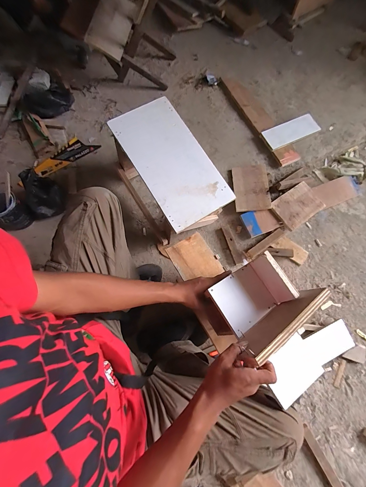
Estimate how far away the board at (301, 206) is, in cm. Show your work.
Endpoints: (279, 220), (314, 193)
Real size ≈ 18.5 cm
Size in pixels = √((314 − 279)² + (220 − 193)²) = 44 px
Focal length ≈ 230 px
Distance from the camera = focal length × real size ÷ size in pixels = 230 × 18.5 ÷ 44 = 96.7 cm
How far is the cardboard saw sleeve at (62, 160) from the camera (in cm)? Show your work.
Endpoints: (39, 176), (100, 145)
Real size ≈ 29.5 cm
Size in pixels = √((100 − 39)² + (176 − 145)²) = 68 px
Distance from the camera = focal length × real size ÷ size in pixels = 230 × 29.5 ÷ 68 = 99.8 cm
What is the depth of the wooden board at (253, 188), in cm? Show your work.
Endpoints: (248, 165), (254, 211)
Real size ≈ 19.4 cm
Size in pixels = √((254 − 248)² + (211 − 165)²) = 46 px
Distance from the camera = focal length × real size ÷ size in pixels = 230 × 19.4 ÷ 46 = 97.0 cm
